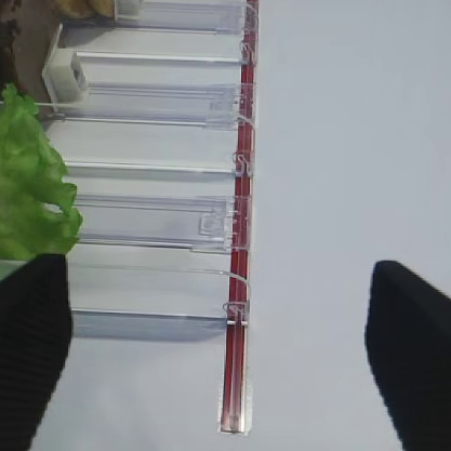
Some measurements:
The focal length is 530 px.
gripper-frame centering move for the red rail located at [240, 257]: right by 0.010 m, down by 0.092 m
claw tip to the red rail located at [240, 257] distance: 0.191 m
